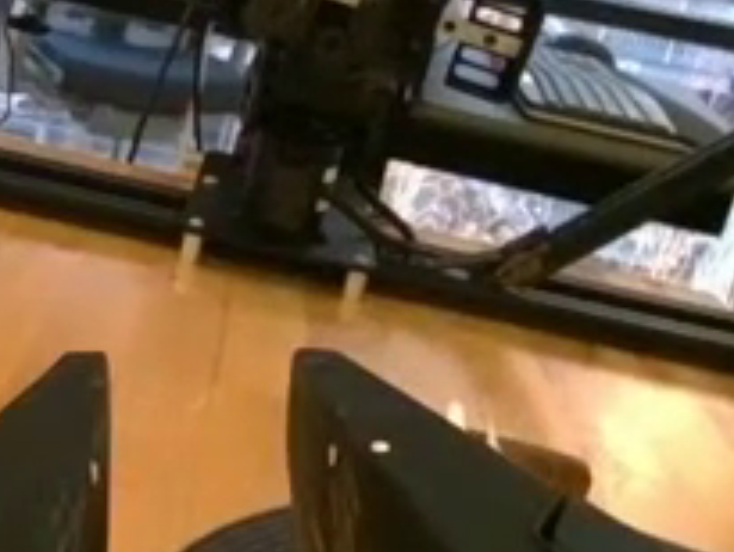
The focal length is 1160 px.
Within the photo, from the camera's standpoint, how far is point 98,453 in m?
0.084

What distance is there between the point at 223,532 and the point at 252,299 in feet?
0.847

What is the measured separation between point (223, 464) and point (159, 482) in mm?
37

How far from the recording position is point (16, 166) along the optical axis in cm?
78.2

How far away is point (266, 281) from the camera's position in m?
0.733

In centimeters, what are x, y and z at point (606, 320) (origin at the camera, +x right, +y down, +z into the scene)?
(14.7, 2.7, 79.9)

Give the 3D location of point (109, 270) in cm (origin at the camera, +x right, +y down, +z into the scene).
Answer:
(-15.4, -0.3, 68.0)

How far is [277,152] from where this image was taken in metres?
0.750

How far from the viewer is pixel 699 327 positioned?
2.741 ft

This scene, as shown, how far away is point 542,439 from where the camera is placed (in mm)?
628

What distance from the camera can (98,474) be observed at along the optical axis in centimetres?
8.3

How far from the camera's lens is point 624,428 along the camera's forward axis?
674mm

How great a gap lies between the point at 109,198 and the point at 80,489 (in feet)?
2.333

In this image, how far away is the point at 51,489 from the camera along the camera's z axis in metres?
0.073

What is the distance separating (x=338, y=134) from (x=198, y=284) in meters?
0.141

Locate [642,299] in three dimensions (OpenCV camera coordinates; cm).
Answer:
(17.9, 1.4, 84.8)
